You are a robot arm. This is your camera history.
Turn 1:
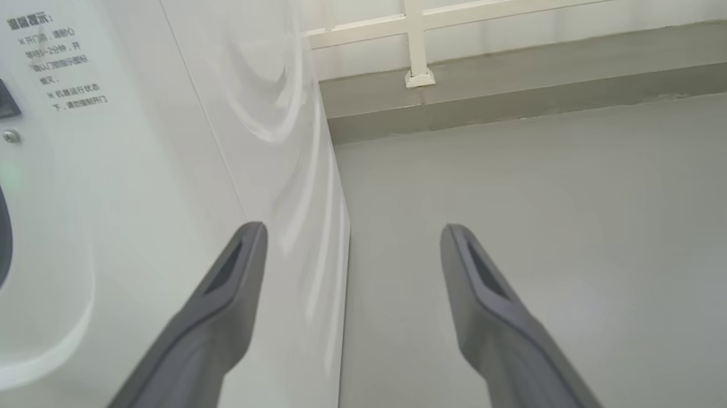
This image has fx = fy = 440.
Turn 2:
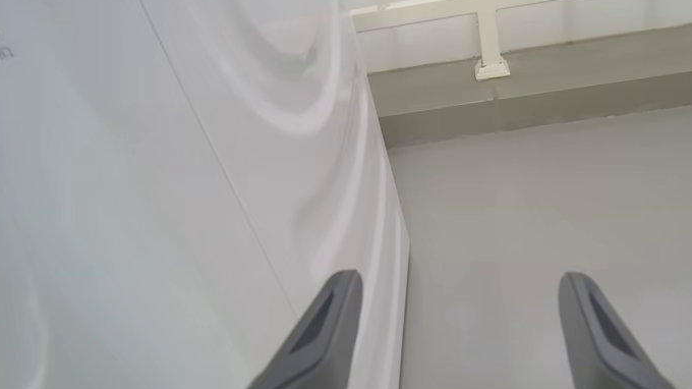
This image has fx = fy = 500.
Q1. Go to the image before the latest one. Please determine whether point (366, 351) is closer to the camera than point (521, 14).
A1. Yep.

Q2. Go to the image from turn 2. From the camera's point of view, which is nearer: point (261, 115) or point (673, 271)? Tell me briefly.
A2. Should be point (261, 115).

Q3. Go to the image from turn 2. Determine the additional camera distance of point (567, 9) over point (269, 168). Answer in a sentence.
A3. That's about 643 millimetres.

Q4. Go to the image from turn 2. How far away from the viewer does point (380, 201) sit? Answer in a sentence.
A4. I'd estimate 579 millimetres.

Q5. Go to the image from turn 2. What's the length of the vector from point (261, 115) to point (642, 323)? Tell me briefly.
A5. 473 millimetres or so.

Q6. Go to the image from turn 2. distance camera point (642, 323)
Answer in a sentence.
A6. It's roughly 508 millimetres from the lens.

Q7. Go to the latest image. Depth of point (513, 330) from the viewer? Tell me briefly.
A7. Depth: 557 millimetres.

